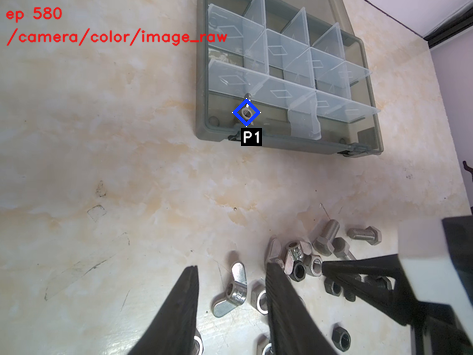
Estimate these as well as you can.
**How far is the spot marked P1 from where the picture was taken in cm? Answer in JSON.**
{"value_cm": 27.2}

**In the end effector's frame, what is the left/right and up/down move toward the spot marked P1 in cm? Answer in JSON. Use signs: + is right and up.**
{"right_cm": 2.4, "up_cm": 1.5}

